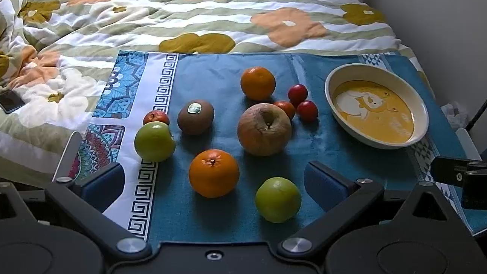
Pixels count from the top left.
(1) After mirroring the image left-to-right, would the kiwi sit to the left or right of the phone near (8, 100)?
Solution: Left.
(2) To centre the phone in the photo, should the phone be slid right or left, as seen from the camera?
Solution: Right.
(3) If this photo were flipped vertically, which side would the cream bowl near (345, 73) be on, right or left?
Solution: Right.
